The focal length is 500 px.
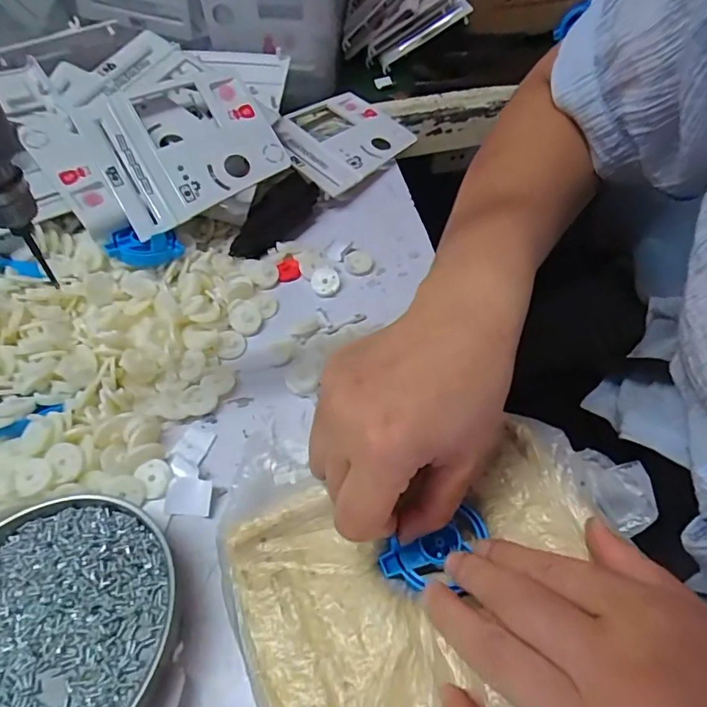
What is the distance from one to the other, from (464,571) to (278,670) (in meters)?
0.093

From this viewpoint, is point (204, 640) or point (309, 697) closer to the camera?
point (309, 697)

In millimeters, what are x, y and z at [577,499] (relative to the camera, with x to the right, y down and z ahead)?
(112, 73, 250)

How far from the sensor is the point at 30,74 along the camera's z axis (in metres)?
0.421

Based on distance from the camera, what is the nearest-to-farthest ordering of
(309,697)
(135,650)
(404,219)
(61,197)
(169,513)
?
(309,697), (135,650), (169,513), (61,197), (404,219)

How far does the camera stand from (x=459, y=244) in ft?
0.862

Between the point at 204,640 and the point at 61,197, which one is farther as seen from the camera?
the point at 61,197

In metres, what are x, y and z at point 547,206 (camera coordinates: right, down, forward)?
(0.108, -0.082, 0.279)

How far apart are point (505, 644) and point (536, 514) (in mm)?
84

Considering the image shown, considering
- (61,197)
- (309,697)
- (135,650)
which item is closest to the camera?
(309,697)

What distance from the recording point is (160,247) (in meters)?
0.388

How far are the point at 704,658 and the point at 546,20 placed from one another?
0.704 m

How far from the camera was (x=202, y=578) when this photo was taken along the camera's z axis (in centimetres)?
27.5

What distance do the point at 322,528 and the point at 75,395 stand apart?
188 millimetres

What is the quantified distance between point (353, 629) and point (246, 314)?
0.766 ft

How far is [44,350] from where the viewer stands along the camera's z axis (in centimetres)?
33.3

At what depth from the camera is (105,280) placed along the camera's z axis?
0.379 meters

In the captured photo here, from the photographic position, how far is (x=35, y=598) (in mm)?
262

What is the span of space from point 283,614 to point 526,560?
0.113 metres

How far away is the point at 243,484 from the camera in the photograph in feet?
0.943

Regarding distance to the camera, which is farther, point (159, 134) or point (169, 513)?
point (159, 134)

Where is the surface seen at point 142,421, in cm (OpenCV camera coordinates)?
(-13.3, 4.3, 31.4)

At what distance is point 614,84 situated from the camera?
0.271 meters
